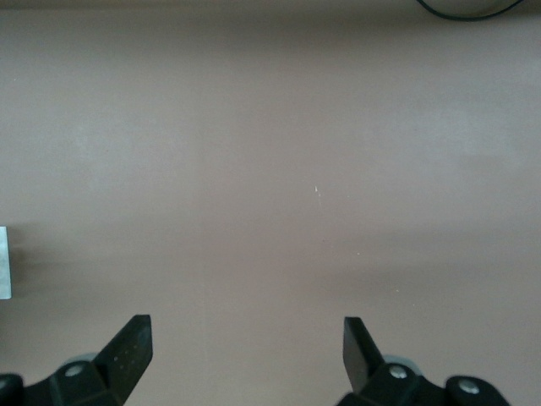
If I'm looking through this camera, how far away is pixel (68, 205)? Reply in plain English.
Roughly 0.561 meters from the viewpoint.

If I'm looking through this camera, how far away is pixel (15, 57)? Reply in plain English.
Roughly 0.539 meters from the viewpoint.

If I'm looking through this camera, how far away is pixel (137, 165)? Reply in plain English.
Roughly 0.560 meters from the viewpoint.

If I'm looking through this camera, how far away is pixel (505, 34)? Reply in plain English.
Roughly 0.564 meters from the viewpoint.

